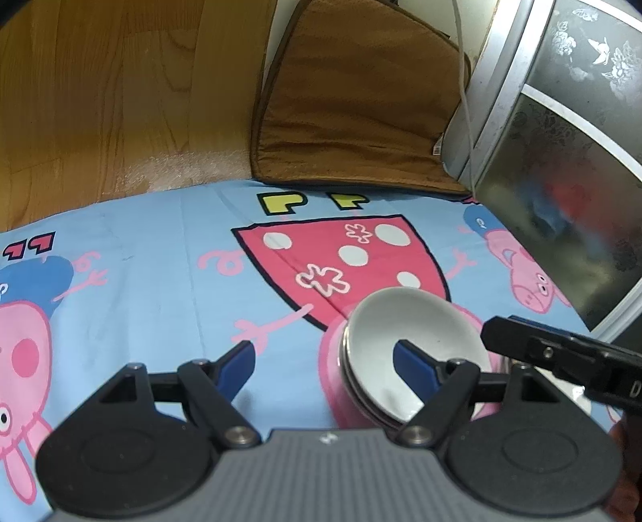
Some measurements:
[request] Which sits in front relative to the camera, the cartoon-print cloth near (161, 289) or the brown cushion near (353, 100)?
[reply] the cartoon-print cloth
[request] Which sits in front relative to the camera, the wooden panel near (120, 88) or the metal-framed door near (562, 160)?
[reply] the wooden panel
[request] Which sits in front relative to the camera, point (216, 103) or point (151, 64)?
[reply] point (151, 64)
